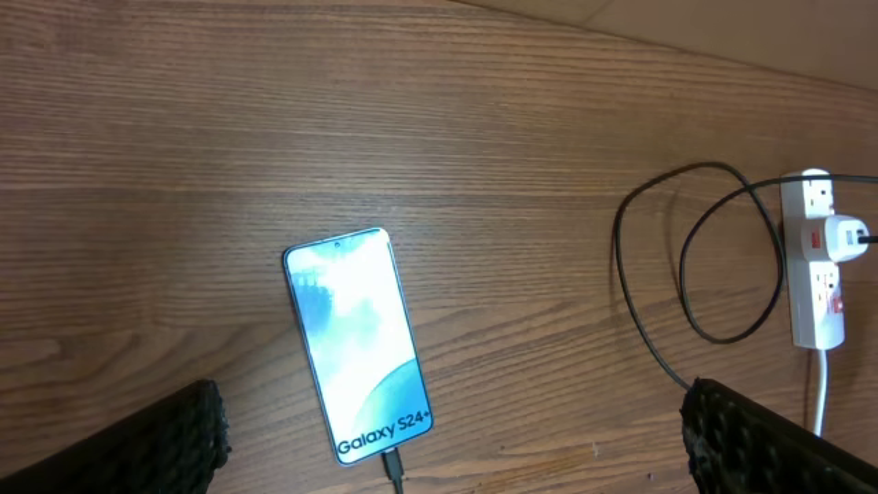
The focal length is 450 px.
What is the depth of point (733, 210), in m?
0.488
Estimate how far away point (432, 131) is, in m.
0.355
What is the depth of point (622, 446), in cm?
41.4
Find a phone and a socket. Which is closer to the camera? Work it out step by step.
Phone: pixel (343, 276), depth: about 31.5 cm
Socket: pixel (805, 196), depth: about 50.2 cm
Comparison: 31.5 < 50.2
Answer: phone
